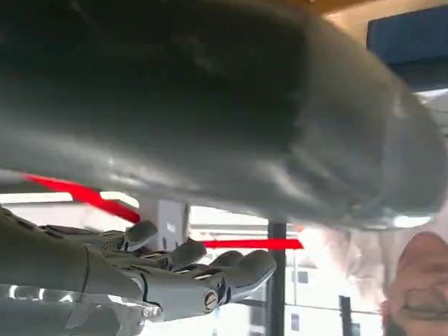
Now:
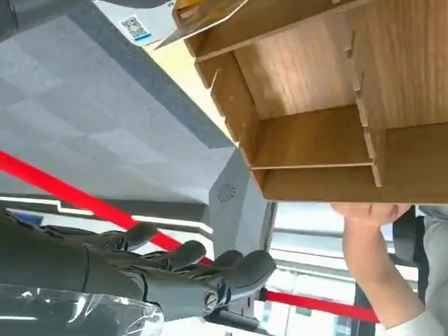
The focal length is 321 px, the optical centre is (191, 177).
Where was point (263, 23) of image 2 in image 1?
out of view
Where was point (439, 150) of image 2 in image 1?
out of view
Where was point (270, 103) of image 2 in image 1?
out of view
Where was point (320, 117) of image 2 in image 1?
out of view
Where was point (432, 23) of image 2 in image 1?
out of view
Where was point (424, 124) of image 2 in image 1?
out of view
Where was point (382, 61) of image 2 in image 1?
out of view
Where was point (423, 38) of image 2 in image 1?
out of view
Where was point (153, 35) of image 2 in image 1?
out of view
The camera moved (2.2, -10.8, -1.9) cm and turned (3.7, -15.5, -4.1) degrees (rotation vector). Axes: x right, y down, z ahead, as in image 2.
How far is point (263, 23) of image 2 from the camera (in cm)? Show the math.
In image 1: out of view, so can't triangulate
Depth ~ 20.1 cm
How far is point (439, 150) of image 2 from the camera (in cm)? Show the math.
In image 1: out of view, so can't triangulate
Depth ~ 21.7 cm
